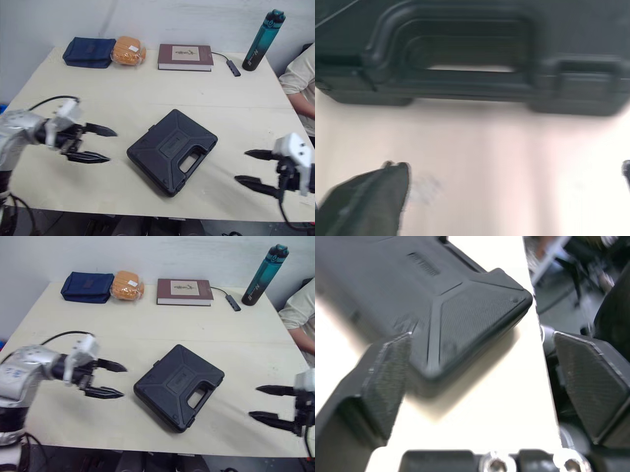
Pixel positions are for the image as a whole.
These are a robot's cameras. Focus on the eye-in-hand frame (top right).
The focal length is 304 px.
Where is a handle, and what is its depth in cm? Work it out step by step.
Pixel: (467, 86)
Opposite edges: (451, 94), (452, 8)
Apparent size = √((452 − 451)² + (94 − 8)²) = 86 px
True size ≈ 5.4 cm
Depth = focal length × true size / apparent size = 304 × 5.4 / 86 = 19.1 cm
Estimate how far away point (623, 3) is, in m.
0.175
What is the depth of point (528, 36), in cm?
18.7
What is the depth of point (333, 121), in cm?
23.3
